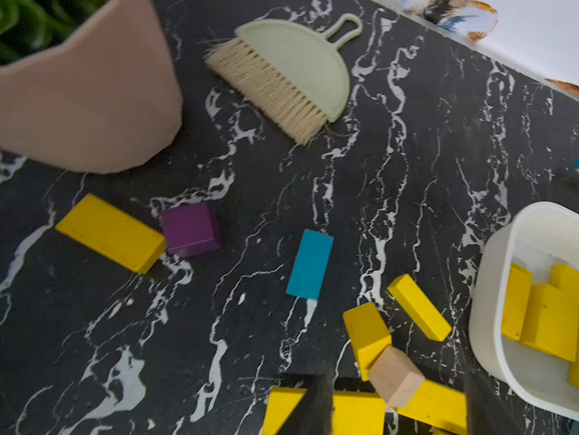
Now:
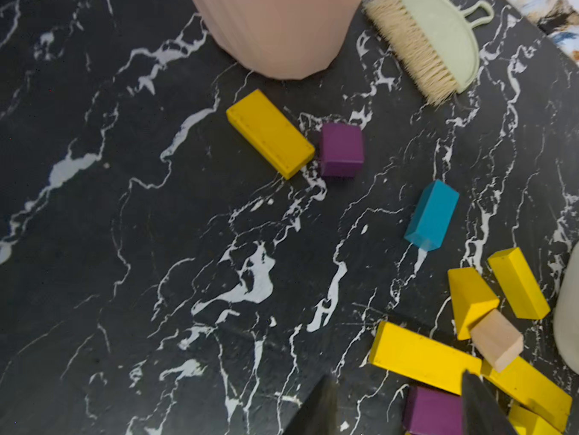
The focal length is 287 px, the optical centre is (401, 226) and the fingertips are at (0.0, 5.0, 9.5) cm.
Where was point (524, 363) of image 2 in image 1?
[436, 386]
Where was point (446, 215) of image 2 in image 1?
[321, 263]
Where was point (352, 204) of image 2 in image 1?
[224, 276]
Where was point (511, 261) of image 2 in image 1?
[400, 290]
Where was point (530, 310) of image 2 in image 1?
[431, 333]
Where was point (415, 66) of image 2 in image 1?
[273, 110]
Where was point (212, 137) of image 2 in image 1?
[52, 254]
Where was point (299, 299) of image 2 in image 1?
[177, 392]
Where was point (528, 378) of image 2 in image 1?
[441, 401]
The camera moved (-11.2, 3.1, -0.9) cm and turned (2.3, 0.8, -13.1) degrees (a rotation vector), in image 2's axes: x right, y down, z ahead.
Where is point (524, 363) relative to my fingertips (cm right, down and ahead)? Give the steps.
In image 1: (436, 386)
Lens distortion: small
Corrected for the turn = (436, 386) rotated by (-2.3, -0.8, 13.1) degrees = (393, 405)
Shift in x = 393 − 524 = -131 px
Pixels from centre = 393 − 401 = -8 px
Depth = (focal length × move right − pixels from centre × move ahead) / shift = (287 × (-11.2) − (-8) × (-0.9)) / (-131) = (-3214.4 − 7.2) / (-131) = -3221.6 / (-131) = 24.6 cm
Right of the camera ≈ 10.6 cm
Down from the camera ≈ 11.0 cm
From the fingertips = (right, down, depth) − fingertips = (10.6, 11.0, 24.6) − (0.0, 5.0, 9.5) = (10.6, 6.0, 15.1) cm
Between the fingers? no
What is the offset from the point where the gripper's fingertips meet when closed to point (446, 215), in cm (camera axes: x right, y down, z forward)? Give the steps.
In image 1: (321, 263)
Lens distortion: small
Corrected for the turn = (321, 263) rotated by (-2.3, -0.8, 13.1) degrees = (309, 255)
Shift in x = 309 − 446 = -137 px
Pixels from centre = 309 − 401 = -92 px
Depth = (focal length × move right − pixels from centre × move ahead) / shift = (287 × (-11.2) − (-92) × (-0.9)) / (-137) = (-3214.4 − 82.8) / (-137) = -3297.2 / (-137) = 24.1 cm
Right of the camera = (x − centre x) × depth / focal length = (446 − 401) × 24.1 / 287 = 3.8 cm
Down from the camera = (y − centre y) × depth / focal length = (215 − 226) × 24.1 / 287 = -0.9 cm
From the fingertips = (right, down, depth) − fingertips = (3.8, -0.9, 24.1) − (0.0, 5.0, 9.5) = (3.8, -5.9, 14.6) cm
Between the fingers? no
